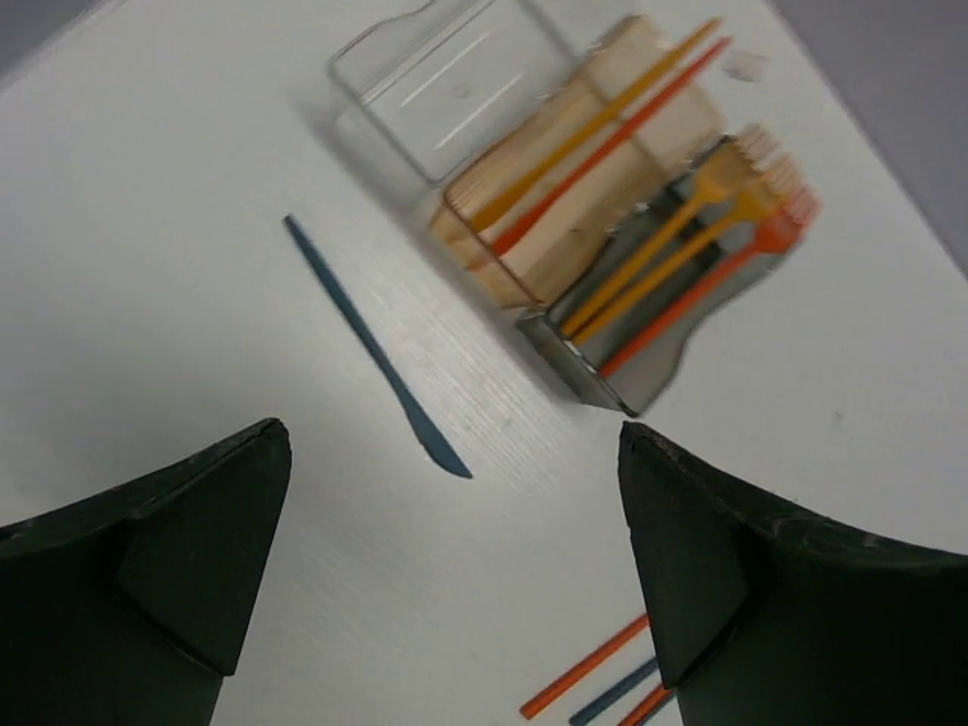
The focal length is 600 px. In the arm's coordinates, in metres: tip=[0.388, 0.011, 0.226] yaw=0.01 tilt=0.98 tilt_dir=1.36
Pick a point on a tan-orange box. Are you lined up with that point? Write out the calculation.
Tan-orange box: pixel (583, 235)
Going straight down, the gripper lands at: (354, 415)
Offset right in the picture: about 0.136 m
Offset up in the picture: about 0.113 m
Picture right, in the arm's axes = (cos(yaw), sin(yaw)) = (cos(0.01), sin(0.01)) = (1.000, 0.010)
Picture up, in the arm's axes = (-sin(yaw), cos(yaw)) = (-0.010, 1.000)
Move = offset right * picture right + offset up * picture up = 0.136 * (1.000, 0.010) + 0.113 * (-0.010, 1.000) = (0.135, 0.114) m
Target = tip + move = (0.388, 0.011) + (0.135, 0.114) = (0.523, 0.125) m
Distance to move = sqrt(0.135^2 + 0.114^2) = 0.177 m
Lined up (within 0.02 m)? 0.177 >= 0.02, so no
